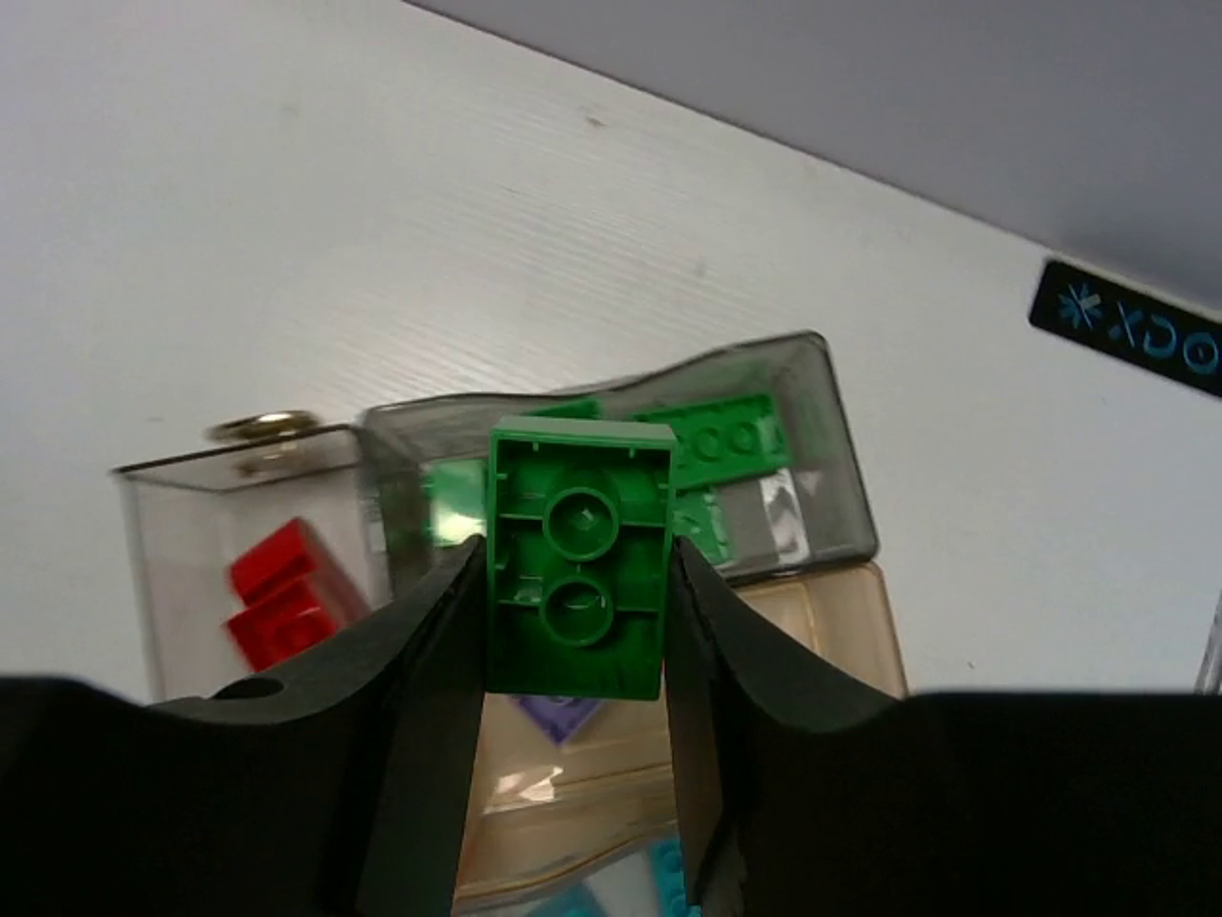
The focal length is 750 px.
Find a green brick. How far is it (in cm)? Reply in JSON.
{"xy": [579, 488], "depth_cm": 12.6}
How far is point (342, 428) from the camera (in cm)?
26.7
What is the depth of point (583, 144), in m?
0.328
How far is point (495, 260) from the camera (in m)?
0.321
